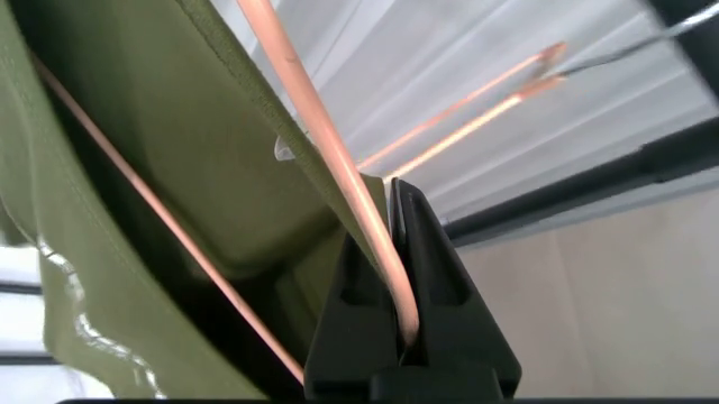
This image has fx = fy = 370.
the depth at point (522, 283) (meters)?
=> 1.266m.
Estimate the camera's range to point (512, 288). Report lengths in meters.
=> 1.284m.
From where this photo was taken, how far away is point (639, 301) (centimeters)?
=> 101.2cm.
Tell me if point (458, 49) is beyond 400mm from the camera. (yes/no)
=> Yes.
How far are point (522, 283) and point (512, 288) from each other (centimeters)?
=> 4.1cm.
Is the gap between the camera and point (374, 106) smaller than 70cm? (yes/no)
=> No.
